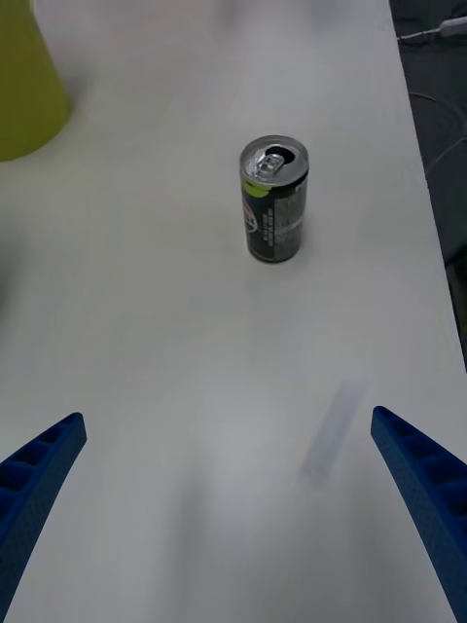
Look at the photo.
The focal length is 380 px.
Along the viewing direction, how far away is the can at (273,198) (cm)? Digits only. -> 28.6
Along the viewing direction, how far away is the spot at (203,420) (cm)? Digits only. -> 30.3
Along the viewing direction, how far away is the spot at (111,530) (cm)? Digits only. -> 27.3
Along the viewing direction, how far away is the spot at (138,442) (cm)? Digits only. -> 30.0
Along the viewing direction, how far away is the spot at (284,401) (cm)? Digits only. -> 30.5
